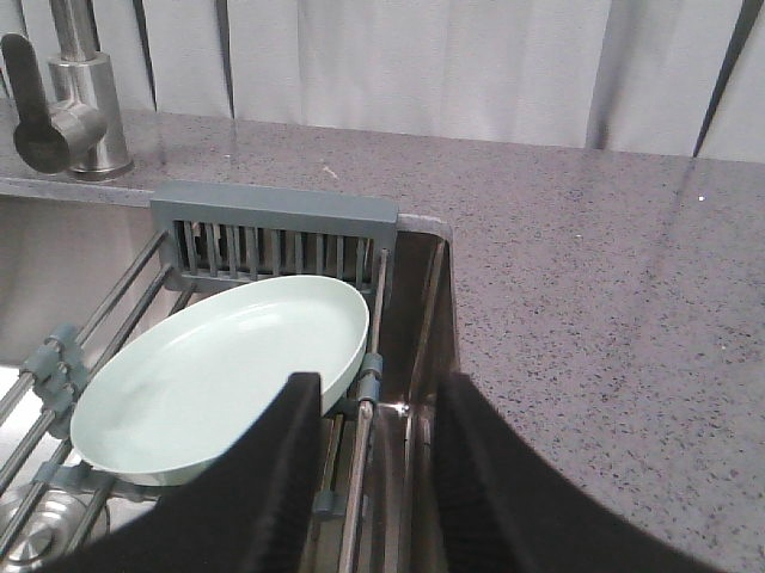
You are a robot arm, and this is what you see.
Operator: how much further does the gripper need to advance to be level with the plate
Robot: 8in
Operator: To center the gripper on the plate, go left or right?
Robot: left
